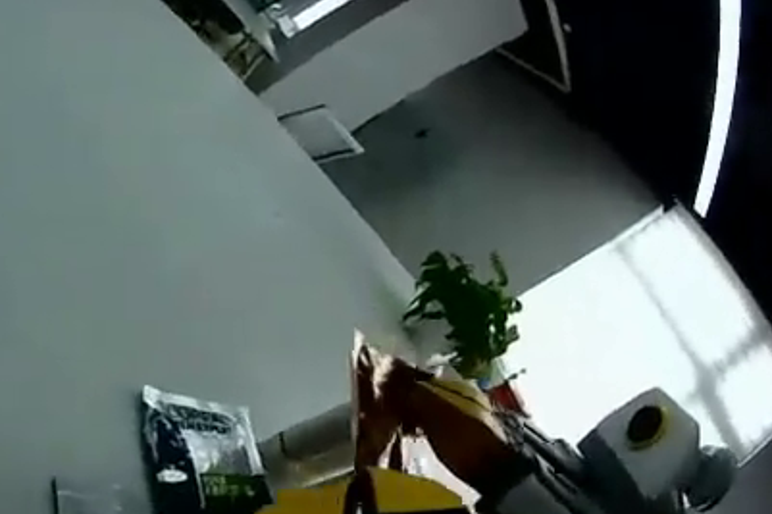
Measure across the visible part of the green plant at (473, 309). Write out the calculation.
Real span ~ 35.5 cm
Edge pixels: (424, 263), (510, 343)
Span in the image = sqrt((510 - 424)**2 + (343 - 263)**2) = 117 px
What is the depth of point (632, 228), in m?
2.34
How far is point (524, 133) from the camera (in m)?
3.03
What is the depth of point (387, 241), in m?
3.23
